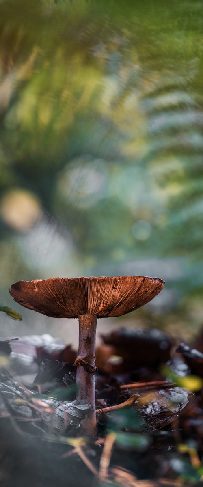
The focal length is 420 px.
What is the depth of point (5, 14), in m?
0.356
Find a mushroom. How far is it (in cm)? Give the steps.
Pixel: (87, 312)
Edges: (85, 432), (91, 277)
Size in pixels = √((91 − 85)² + (432 − 277)²) = 155 px
Physical size ≈ 9.0 cm
Depth = focal length × physical size / size in pixels = 420 × 9.0 / 155 = 24.4 cm
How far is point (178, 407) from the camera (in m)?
0.260
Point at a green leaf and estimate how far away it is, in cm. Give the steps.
Pixel: (133, 440)
Edges: (115, 438), (149, 443)
Size in pixels = √((149 − 115)² + (443 − 438)²) = 34 px
Physical size ≈ 1.6 cm
Depth = focal length × physical size / size in pixels = 420 × 1.6 / 34 = 19.8 cm
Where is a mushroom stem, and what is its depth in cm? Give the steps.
Pixel: (87, 369)
Edges: (86, 314), (88, 433)
Size in pixels = √((88 − 86)² + (433 − 314)²) = 119 px
Physical size ≈ 7.0 cm
Depth = focal length × physical size / size in pixels = 420 × 7.0 / 119 = 24.7 cm
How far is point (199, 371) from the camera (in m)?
0.329
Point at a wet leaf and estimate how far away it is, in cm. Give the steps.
Pixel: (48, 371)
Edges: (33, 383), (63, 362)
Size in pixels = √((63 − 33)² + (383 − 362)²) = 37 px
Physical size ≈ 2.2 cm
Depth = focal length × physical size / size in pixels = 420 × 2.2 / 37 = 25.0 cm
